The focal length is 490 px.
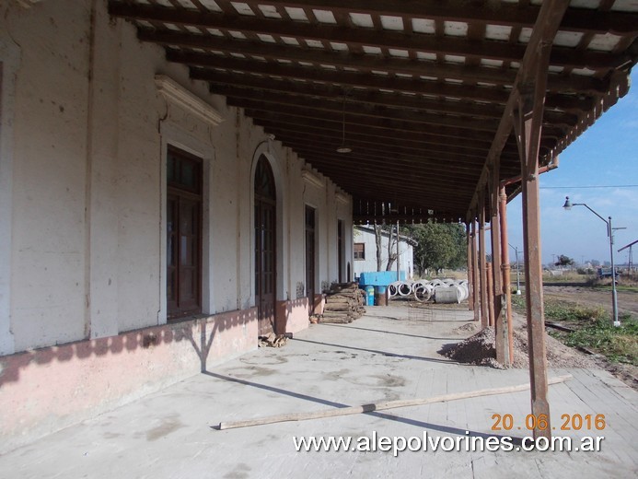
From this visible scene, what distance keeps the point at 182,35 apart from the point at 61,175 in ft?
7.31

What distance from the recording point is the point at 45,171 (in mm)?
4043

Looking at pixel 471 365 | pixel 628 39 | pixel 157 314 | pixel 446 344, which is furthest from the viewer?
pixel 446 344

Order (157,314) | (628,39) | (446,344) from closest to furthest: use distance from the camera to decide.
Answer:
1. (628,39)
2. (157,314)
3. (446,344)

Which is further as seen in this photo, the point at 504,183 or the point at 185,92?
the point at 504,183

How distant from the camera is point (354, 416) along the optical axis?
4652 mm

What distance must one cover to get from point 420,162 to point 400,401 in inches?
217

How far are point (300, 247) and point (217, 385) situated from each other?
589 cm

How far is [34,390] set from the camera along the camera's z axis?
383 centimetres

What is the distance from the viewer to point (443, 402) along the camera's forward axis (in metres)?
5.20

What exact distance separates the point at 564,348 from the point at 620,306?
17.6 meters

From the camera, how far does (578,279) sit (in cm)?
5303

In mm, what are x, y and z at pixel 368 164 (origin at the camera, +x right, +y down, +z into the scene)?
(1096, -1654, 10703)

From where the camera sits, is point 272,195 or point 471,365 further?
point 272,195

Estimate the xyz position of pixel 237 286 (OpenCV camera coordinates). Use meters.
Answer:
(-1.33, 0.76, 7.94)

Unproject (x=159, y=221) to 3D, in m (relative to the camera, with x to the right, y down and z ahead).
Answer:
(-1.87, -0.21, 5.71)

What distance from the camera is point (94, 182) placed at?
180 inches

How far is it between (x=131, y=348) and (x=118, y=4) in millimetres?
3497

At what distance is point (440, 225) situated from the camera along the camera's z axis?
5175cm

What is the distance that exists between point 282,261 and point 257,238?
1.07 meters

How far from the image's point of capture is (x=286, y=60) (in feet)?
17.9

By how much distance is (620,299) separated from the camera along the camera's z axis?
27078mm

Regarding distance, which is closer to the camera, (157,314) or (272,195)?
(157,314)
